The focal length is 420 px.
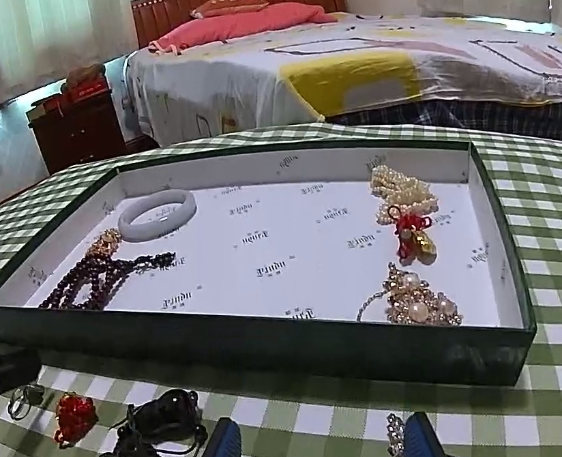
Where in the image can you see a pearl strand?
(406, 191)

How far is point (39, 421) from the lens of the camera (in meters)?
0.178

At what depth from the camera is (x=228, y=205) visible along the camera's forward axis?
1.126 ft

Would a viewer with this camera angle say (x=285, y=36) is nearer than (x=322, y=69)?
No

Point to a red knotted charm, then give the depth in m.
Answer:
[412,235], 0.239 m

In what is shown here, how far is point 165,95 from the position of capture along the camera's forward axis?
1.246m

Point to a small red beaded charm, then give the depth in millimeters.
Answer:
(73, 417), 167 millimeters

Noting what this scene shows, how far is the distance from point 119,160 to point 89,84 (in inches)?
70.91

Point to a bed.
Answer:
(368, 68)

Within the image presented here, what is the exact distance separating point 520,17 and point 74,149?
7.214 ft

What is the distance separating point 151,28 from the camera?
7.300 feet

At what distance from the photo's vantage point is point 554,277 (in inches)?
8.13

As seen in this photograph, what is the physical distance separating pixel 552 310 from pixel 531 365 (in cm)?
4.6

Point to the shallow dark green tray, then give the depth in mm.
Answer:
(266,351), 175 mm

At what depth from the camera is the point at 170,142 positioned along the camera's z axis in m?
1.415

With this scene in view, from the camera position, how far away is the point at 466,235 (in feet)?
0.829

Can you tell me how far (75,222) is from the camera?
0.343 m

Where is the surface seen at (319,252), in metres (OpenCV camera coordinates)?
(0.024, 0.015, 0.260)

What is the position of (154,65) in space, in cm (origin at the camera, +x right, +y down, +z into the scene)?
(-48.7, -64.6, 148.3)

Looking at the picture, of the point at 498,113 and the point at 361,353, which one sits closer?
the point at 361,353

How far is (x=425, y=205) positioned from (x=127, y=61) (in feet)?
7.621

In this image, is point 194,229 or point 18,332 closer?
point 18,332
